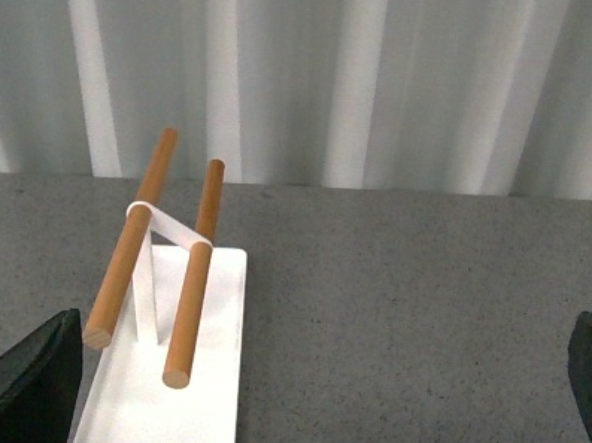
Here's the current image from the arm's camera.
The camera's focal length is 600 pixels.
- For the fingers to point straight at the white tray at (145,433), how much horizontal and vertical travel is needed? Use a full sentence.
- The horizontal and vertical correction to target the white tray is 9.3cm left and 27.2cm down.
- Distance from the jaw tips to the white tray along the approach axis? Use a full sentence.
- Projected onto the approach axis, the distance from the fingertips to the white tray comes to 20.3cm.
